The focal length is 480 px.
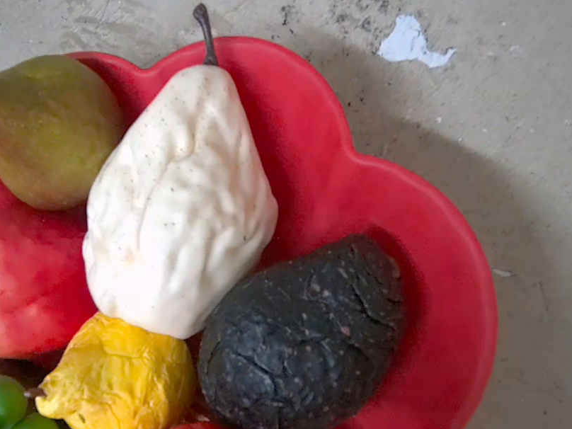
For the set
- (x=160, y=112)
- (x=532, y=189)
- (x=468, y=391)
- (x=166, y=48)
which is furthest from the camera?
(x=166, y=48)

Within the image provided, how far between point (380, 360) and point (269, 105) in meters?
0.097

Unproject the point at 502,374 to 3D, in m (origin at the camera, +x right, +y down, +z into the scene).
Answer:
(0.082, 0.058, 0.180)

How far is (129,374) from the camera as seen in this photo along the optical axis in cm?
16.3

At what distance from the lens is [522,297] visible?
7.30 inches

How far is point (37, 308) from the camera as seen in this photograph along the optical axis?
0.179 m

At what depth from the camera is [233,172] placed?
165mm

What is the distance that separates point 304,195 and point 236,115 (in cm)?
4.0

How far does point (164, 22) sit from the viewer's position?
25.7 centimetres

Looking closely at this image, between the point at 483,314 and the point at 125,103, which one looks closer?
the point at 483,314

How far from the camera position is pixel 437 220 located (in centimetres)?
15.0

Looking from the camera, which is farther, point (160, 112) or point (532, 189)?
point (532, 189)

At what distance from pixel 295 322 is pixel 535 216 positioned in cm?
11.0

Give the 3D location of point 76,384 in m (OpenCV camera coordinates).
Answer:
(-0.071, 0.054, 0.153)

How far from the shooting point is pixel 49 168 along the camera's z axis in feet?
0.564

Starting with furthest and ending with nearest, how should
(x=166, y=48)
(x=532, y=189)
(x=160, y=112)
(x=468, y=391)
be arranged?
(x=166, y=48) → (x=532, y=189) → (x=160, y=112) → (x=468, y=391)

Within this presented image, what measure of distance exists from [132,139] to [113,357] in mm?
71

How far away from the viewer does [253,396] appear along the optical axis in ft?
0.473

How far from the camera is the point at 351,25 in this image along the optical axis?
0.759 feet

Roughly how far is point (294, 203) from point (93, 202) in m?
0.077

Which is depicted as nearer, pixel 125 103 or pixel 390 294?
pixel 390 294

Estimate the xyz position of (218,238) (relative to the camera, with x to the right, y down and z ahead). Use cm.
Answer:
(-2.2, 0.8, 15.7)

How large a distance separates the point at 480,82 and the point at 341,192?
0.278 ft
